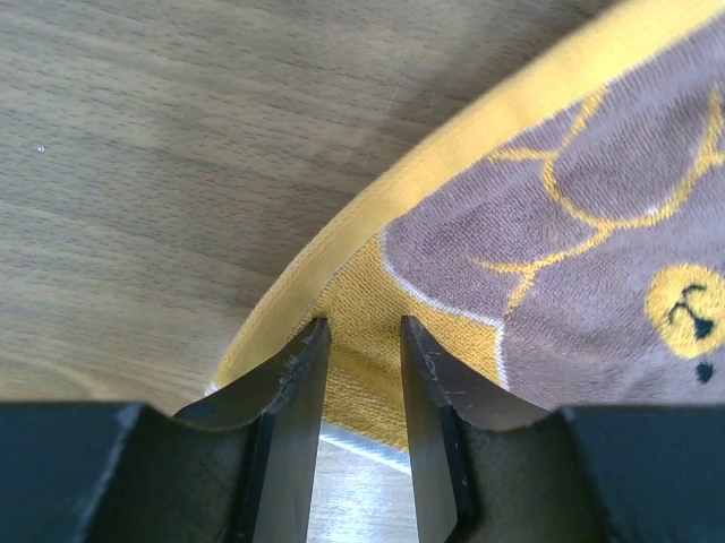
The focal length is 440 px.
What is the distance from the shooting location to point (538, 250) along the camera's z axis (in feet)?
0.492

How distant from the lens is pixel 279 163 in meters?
0.133

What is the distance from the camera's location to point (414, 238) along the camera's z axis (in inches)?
5.67

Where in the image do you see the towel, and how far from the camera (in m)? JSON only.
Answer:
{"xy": [566, 203], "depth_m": 0.144}

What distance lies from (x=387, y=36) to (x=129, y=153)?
0.265 ft

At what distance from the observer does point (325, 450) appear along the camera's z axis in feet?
0.576

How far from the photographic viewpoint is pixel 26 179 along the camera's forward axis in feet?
0.416

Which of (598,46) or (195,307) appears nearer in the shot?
(598,46)

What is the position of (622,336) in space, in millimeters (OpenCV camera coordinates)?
(101, 23, 167)

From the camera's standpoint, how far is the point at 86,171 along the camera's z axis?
128 mm

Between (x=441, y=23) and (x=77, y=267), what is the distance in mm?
131

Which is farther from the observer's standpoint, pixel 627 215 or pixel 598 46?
pixel 627 215

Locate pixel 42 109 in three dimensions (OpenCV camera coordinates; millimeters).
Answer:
(-86, -45, 121)

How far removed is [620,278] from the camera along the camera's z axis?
15.7 centimetres

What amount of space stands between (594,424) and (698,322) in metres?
0.175

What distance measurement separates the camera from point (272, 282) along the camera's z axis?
14.7 cm

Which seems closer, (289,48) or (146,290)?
(289,48)

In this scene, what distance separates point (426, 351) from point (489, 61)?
87 mm
